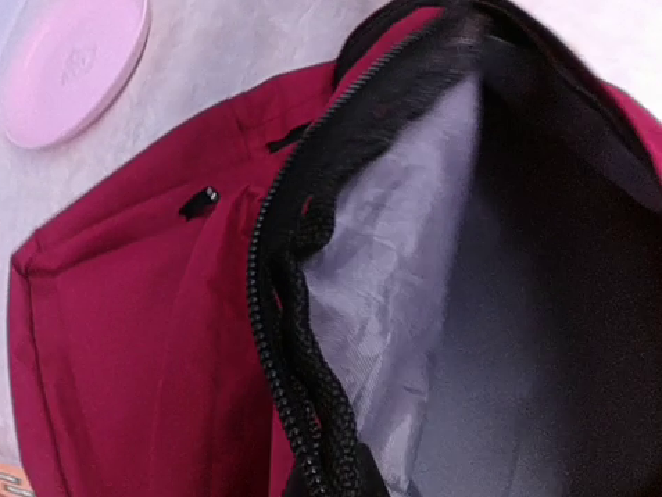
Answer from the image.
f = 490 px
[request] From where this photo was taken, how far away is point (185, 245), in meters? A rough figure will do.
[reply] 0.29
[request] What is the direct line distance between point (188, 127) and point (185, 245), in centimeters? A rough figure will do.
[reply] 7
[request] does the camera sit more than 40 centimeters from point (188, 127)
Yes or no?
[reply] no
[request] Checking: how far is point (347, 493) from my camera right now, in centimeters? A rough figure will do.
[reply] 7
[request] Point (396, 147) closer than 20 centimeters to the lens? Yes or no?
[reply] yes
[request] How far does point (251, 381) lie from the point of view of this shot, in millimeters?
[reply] 247
